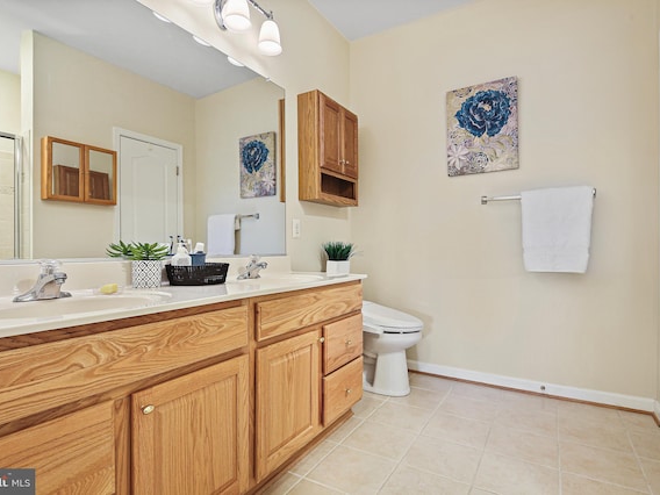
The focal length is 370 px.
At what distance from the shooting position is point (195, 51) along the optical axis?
1670 mm

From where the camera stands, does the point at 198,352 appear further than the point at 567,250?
No

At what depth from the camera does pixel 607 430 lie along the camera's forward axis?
186 centimetres

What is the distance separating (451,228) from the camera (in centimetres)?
255

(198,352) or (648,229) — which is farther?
(648,229)

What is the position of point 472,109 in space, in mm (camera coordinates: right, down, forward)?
(953, -923, 2461)

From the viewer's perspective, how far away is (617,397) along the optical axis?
6.88ft

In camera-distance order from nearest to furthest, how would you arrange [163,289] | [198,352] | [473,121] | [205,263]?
1. [198,352]
2. [163,289]
3. [205,263]
4. [473,121]

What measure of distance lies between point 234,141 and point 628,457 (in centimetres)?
235

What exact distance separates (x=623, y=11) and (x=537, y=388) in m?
2.25

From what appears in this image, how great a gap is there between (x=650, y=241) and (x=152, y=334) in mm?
2467

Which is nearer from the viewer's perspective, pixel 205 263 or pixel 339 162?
pixel 205 263

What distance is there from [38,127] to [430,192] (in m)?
2.20

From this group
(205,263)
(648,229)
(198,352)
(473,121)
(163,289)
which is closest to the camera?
(198,352)

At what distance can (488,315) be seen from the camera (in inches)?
96.1

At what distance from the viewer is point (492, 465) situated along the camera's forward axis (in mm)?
1562

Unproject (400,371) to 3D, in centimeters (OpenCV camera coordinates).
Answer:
(44, 78, 230)

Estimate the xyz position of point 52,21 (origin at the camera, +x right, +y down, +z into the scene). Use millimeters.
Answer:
(-913, -744, 1195)

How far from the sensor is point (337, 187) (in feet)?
8.76

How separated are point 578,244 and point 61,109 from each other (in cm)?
249

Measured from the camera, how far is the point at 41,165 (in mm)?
1148

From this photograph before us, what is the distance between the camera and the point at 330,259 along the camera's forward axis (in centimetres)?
245

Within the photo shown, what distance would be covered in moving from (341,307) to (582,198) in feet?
4.95
